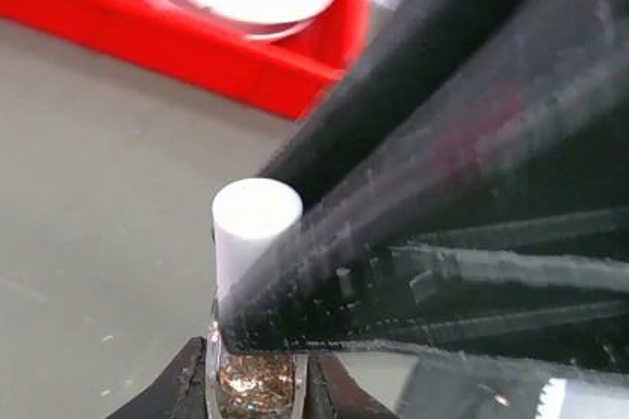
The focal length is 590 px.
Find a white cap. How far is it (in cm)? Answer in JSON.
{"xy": [254, 211], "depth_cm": 10.0}
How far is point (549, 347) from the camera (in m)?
0.095
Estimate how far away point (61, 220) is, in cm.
44.9
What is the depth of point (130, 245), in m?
0.456
